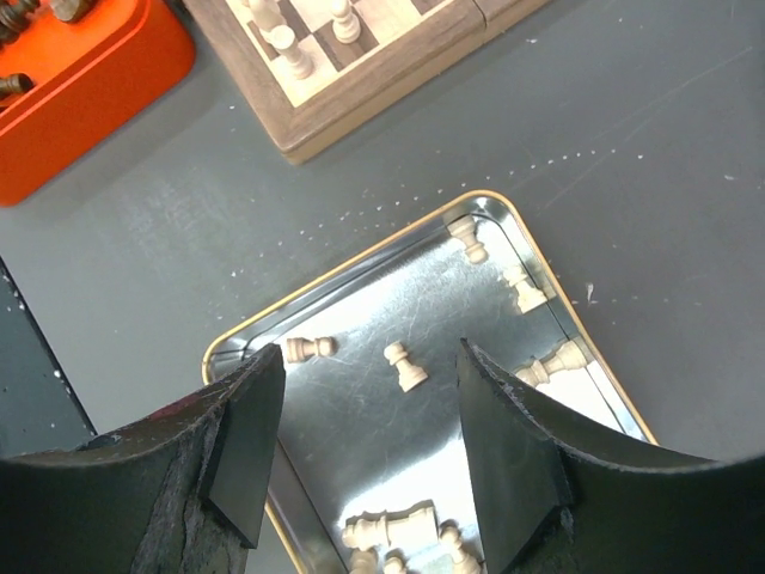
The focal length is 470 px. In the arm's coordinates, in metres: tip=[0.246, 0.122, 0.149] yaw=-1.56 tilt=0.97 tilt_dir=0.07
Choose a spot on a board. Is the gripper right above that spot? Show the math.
Board: pixel (410, 41)
Going straight down, the gripper lands at: (392, 346)
Gap right in the image: about 0.011 m
Gap up in the image: about 0.178 m
Image right, in the arm's axes = (cos(yaw), sin(yaw)) = (cos(-1.56), sin(-1.56)) = (0.011, -1.000)
Image up, in the arm's axes = (-sin(yaw), cos(yaw)) = (1.000, 0.011)
Move = gap right * image right + gap up * image up = 0.011 * (0.011, -1.000) + 0.178 * (1.000, 0.011) = (0.178, -0.009) m
New position = tip + move = (0.246, 0.122) + (0.178, -0.009) = (0.424, 0.113) m
Distance to move = sqrt(0.178^2 + (-0.009)^2) = 0.178 m
Lined up (within 0.02 m)? 0.178 >= 0.02, so no
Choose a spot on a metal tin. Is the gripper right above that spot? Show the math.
Metal tin: pixel (373, 449)
Going straight down, the gripper lands at: (392, 346)
Gap right in the image: about -0.012 m
Gap up in the image: about -0.061 m
Image right, in the arm's axes = (cos(yaw), sin(yaw)) = (cos(-1.56), sin(-1.56)) = (0.011, -1.000)
Image up, in the arm's axes = (-sin(yaw), cos(yaw)) = (1.000, 0.011)
Move = gap right * image right + gap up * image up = -0.012 * (0.011, -1.000) + (-0.061) * (1.000, 0.011) = (-0.061, 0.011) m
New position = tip + move = (0.246, 0.122) + (-0.061, 0.011) = (0.185, 0.133) m
Distance to move = sqrt((-0.061)^2 + 0.011^2) = 0.062 m
Lined up (within 0.02 m)? 0.062 >= 0.02, so no
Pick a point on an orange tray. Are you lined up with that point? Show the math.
Orange tray: pixel (99, 68)
Going straight down, the gripper lands at: (392, 346)
Gap right in the image: about -0.169 m
Gap up in the image: about 0.160 m
Image right, in the arm's axes = (cos(yaw), sin(yaw)) = (cos(-1.56), sin(-1.56)) = (0.011, -1.000)
Image up, in the arm's axes = (-sin(yaw), cos(yaw)) = (1.000, 0.011)
Move = gap right * image right + gap up * image up = -0.169 * (0.011, -1.000) + 0.160 * (1.000, 0.011) = (0.158, 0.171) m
New position = tip + move = (0.246, 0.122) + (0.158, 0.171) = (0.404, 0.293) m
Distance to move = sqrt(0.158^2 + 0.171^2) = 0.233 m
Lined up (within 0.02 m)? 0.233 >= 0.02, so no
